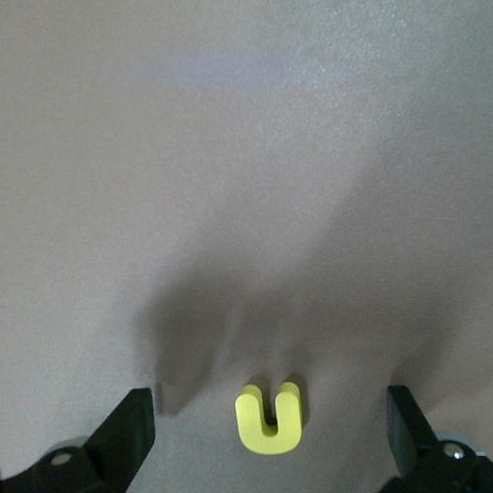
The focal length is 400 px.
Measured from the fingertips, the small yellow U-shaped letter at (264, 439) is 2cm away.
